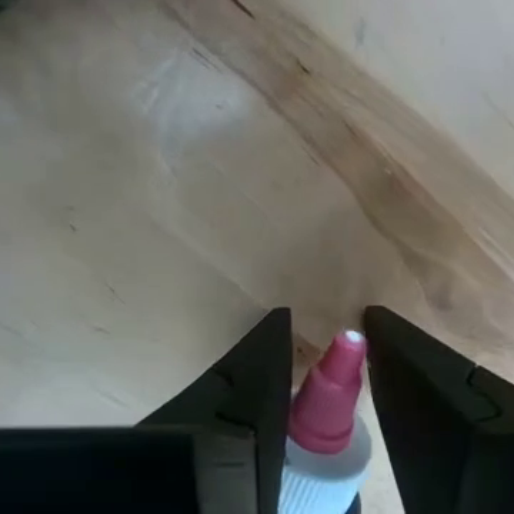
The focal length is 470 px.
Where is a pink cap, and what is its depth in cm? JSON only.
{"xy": [320, 423], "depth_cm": 9.9}
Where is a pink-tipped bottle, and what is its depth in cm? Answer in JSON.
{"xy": [327, 450], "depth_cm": 9.9}
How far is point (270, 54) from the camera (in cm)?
8.8
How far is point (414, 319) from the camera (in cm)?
11.4
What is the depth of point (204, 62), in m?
0.09
